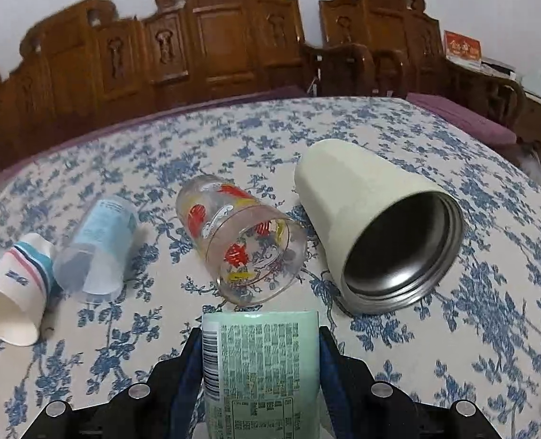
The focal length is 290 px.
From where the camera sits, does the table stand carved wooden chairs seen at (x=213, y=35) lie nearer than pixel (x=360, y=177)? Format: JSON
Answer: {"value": false}
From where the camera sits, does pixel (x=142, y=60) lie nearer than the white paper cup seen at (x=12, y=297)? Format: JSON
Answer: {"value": false}
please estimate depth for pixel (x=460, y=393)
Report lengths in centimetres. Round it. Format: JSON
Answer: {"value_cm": 13}
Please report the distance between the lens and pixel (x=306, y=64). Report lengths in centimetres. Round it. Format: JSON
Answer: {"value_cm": 113}
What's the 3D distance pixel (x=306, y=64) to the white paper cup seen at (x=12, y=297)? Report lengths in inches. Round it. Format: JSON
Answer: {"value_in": 50}
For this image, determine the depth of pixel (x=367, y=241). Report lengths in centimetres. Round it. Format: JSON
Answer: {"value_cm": 19}
